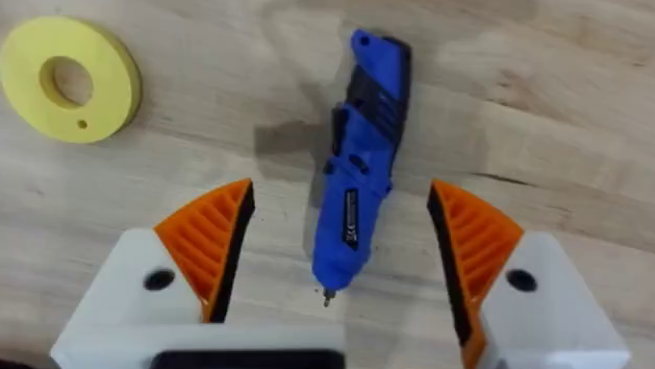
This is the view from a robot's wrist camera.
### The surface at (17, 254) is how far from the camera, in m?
0.337 metres

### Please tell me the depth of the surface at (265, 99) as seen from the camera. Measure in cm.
30.0 centimetres

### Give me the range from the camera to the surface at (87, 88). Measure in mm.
290 millimetres

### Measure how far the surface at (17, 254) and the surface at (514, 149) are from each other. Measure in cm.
44.1 centimetres

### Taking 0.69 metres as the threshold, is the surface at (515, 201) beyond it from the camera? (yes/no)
no

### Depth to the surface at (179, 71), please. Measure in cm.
29.1 centimetres

